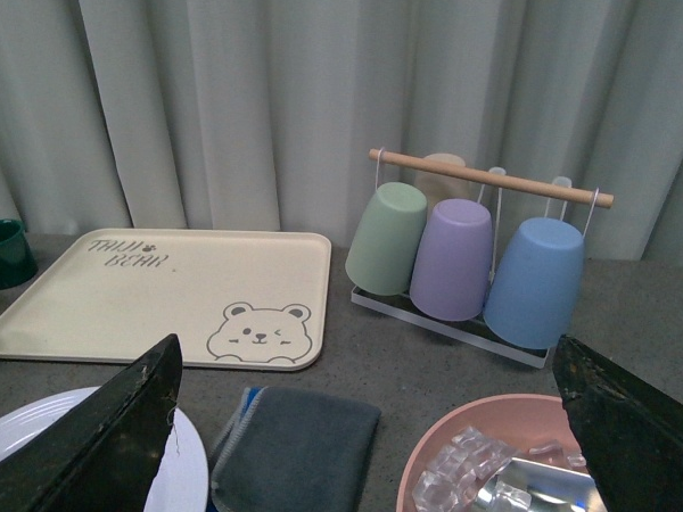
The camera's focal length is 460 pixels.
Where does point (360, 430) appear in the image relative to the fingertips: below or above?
Below.
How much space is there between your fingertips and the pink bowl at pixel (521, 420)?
~27.7 centimetres.
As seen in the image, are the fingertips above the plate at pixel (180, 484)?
Yes.
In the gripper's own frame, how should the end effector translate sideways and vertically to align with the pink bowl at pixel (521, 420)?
Right 13.4 centimetres, down 19.9 centimetres.
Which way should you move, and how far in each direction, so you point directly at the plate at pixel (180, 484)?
Left 11.5 centimetres, down 25.8 centimetres.
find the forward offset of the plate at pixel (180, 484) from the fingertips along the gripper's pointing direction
~12.8 centimetres.
